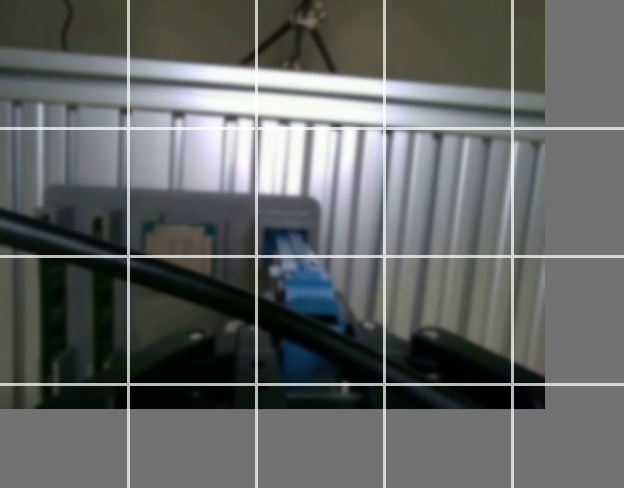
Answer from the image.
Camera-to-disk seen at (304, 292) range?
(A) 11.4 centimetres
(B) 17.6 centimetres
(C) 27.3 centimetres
(A) 11.4 centimetres
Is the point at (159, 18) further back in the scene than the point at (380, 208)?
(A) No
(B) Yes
(B) Yes
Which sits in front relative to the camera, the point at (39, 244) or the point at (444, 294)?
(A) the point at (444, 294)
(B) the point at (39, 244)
(B) the point at (39, 244)
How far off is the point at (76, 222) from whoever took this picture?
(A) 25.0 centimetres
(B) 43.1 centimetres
(A) 25.0 centimetres
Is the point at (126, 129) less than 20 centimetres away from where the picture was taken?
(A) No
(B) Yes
(A) No
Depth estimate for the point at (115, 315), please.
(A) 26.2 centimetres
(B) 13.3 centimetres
(A) 26.2 centimetres
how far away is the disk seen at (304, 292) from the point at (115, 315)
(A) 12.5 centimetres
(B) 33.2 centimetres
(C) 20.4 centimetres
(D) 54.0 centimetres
(C) 20.4 centimetres
